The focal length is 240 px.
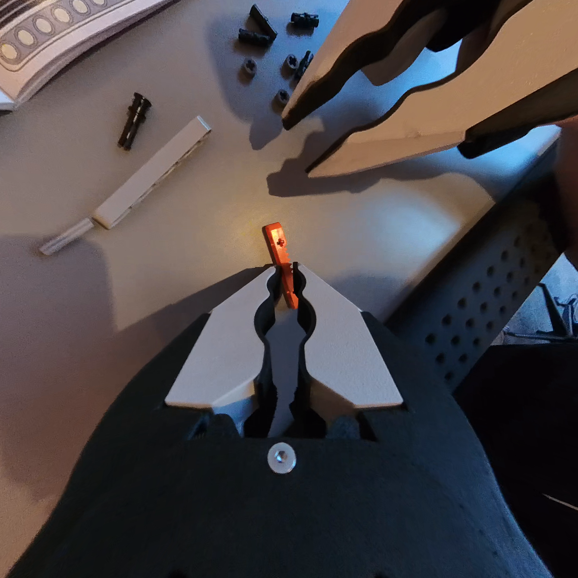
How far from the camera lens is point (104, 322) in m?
0.123

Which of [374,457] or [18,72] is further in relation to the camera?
[18,72]

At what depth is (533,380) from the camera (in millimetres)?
231

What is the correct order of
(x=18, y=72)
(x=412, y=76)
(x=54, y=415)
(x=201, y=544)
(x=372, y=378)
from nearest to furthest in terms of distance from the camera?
1. (x=201, y=544)
2. (x=372, y=378)
3. (x=18, y=72)
4. (x=54, y=415)
5. (x=412, y=76)

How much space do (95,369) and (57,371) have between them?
0.050 ft

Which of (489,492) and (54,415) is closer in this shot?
(489,492)

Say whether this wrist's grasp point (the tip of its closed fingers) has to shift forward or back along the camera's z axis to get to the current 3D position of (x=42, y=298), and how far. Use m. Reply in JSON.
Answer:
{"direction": "back", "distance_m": 0.041}

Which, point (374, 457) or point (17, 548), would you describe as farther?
point (17, 548)

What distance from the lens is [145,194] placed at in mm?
122

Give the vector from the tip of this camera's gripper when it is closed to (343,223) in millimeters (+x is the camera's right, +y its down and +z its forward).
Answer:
(39, -32, 17)

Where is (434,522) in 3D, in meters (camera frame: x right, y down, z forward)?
(0.025, 0.040, 0.042)

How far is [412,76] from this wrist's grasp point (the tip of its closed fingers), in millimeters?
167

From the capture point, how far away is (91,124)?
110 mm

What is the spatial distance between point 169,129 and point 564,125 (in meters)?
0.217

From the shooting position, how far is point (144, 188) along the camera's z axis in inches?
4.56

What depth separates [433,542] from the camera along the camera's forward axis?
0.131ft

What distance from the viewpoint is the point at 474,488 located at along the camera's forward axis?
0.160 ft

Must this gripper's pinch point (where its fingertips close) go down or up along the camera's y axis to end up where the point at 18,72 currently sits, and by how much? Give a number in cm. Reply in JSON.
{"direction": "up", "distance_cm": 6.9}

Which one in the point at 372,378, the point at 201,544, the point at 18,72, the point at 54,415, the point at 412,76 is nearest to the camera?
the point at 201,544

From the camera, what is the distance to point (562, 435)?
189 millimetres

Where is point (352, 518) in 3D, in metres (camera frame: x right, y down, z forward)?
(0.011, 0.040, 0.042)

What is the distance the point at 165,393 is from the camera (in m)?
0.067

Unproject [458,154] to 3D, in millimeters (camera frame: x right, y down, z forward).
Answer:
(143, -113, 204)

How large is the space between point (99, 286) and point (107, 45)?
0.109 metres

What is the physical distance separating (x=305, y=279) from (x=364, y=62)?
0.314ft

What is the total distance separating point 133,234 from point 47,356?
7.0 cm

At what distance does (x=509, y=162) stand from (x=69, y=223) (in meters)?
0.346
